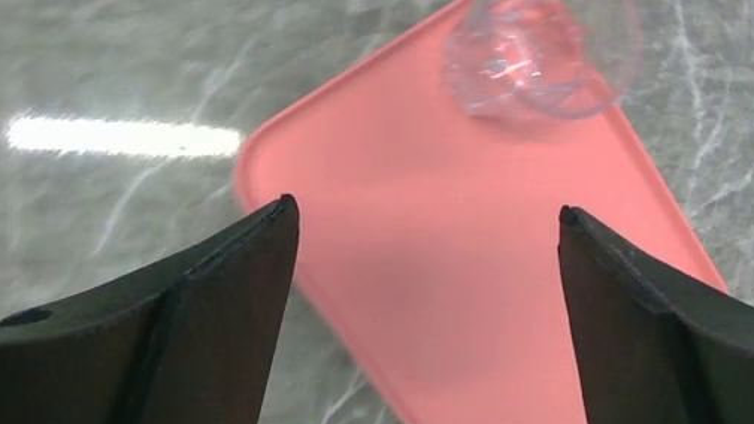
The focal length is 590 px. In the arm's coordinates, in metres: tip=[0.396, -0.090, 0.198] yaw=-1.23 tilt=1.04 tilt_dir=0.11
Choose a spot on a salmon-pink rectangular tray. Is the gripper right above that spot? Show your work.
Salmon-pink rectangular tray: at (430, 203)
Spot straight below the gripper: (318, 215)
Gap right in the picture ≈ 0.064 m
Gap up in the picture ≈ 0.007 m
Picture right, in the arm's axes = (cos(yaw), sin(yaw)) = (cos(-1.23), sin(-1.23)) = (0.334, -0.942)
Picture up, in the arm's axes = (-sin(yaw), cos(yaw)) = (0.942, 0.334)
Move = gap right × picture right + gap up × picture up = 0.064 × (0.334, -0.942) + 0.007 × (0.942, 0.334) = (0.028, -0.058) m
Target = tip + move = (0.396, -0.090) + (0.028, -0.058) = (0.424, -0.148) m
Length of the move = √(0.028² + (-0.058)²) = 0.064 m
Lined up (within 0.02 m)? 0.064 ≥ 0.02, so no
